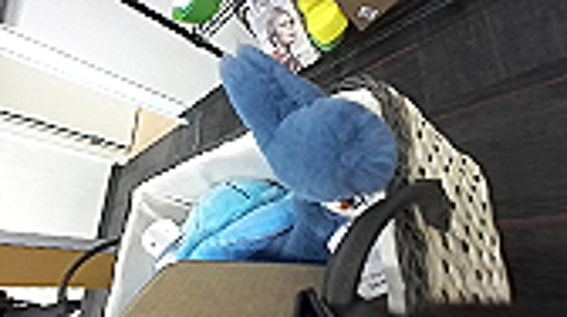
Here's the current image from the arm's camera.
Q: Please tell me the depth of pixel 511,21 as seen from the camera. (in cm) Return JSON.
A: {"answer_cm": 80.8}
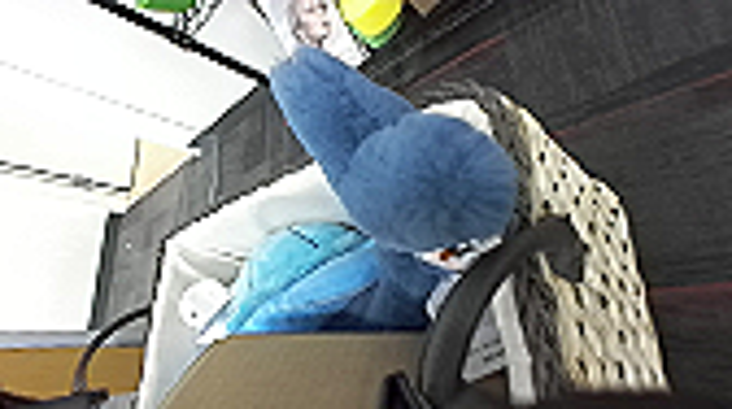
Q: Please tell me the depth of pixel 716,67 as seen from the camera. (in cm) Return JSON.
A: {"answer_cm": 60.4}
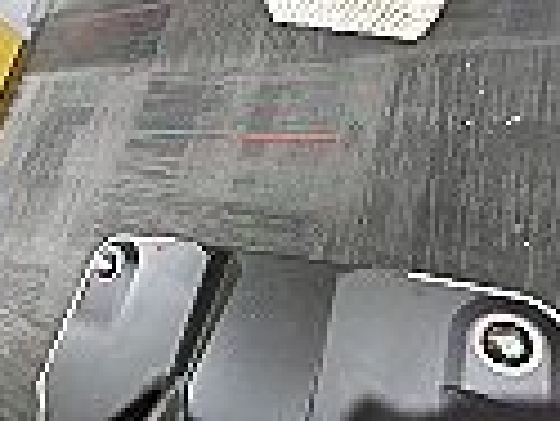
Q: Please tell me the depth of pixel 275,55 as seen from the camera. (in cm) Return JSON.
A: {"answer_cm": 97.9}
